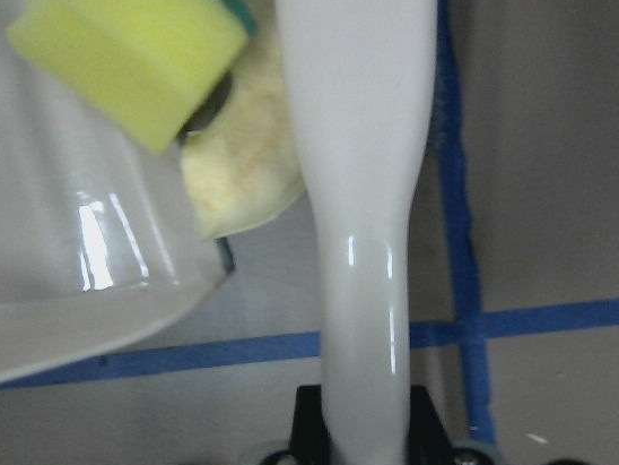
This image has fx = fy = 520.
Tell me how far into the scene the surface at <477, 149> sits, measured from the camera.
about 17.0 cm

I need to know which of the surface at <362, 14> and the surface at <425, 289> is farther from the camera.
the surface at <425, 289>

i need the depth for the surface at <260, 227>
about 18.5 cm

Give me the depth of the surface at <81, 108>.
about 18.6 cm

What's the z-distance of the surface at <538, 294> from the camera?
about 17.9 cm

